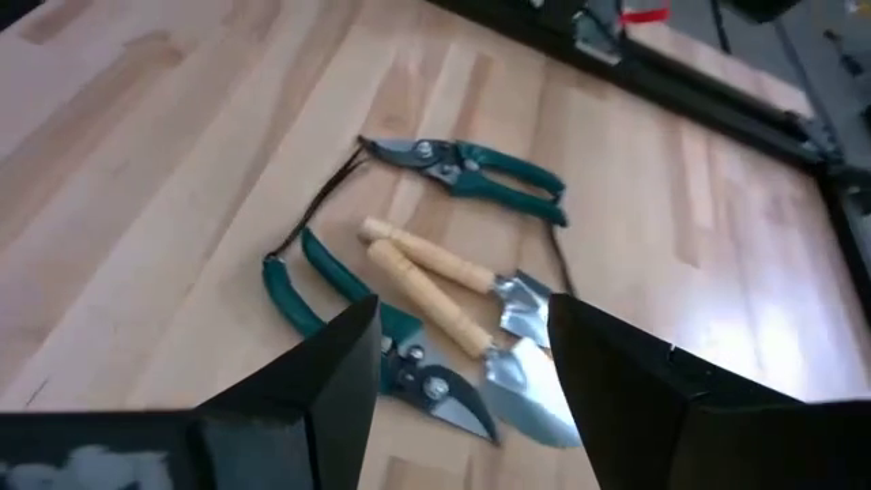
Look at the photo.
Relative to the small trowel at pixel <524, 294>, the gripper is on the left.
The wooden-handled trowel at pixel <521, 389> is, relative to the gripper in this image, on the right.
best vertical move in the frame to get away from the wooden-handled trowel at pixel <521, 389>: up
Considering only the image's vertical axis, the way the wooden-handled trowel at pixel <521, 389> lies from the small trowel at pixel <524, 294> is down.
